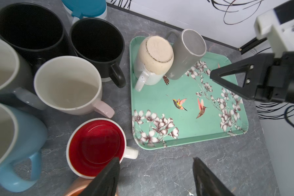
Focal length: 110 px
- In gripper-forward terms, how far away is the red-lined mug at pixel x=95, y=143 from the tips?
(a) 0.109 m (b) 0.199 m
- a
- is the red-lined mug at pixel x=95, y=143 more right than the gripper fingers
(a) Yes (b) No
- b
